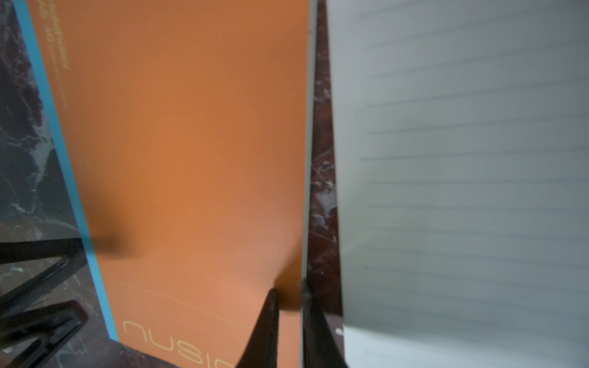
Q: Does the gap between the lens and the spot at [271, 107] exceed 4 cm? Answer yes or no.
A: Yes.
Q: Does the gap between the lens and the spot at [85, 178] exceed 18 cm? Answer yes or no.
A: No.
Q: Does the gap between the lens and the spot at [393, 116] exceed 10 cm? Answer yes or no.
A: No.
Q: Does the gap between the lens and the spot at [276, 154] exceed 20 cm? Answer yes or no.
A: No.
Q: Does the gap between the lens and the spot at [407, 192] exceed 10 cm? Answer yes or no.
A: No.
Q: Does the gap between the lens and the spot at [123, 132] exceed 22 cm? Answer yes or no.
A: No.
